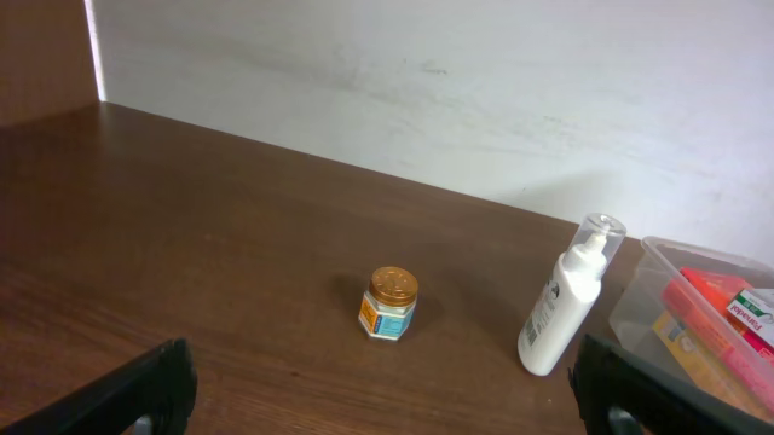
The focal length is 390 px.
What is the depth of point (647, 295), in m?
0.367
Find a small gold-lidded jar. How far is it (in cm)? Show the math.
Position in the image: (388, 303)
Edge pixels: (377, 338), (400, 268)
Size in the image = √((400 - 377)² + (338 - 268)²) = 74 px
True size ≈ 6.2 cm
Depth = focal length · true size / size in the image = 390 · 6.2 / 74 = 32.7 cm
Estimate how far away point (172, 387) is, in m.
0.085
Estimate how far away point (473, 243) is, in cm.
50.6
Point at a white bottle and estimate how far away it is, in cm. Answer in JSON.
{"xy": [571, 290], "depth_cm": 29.0}
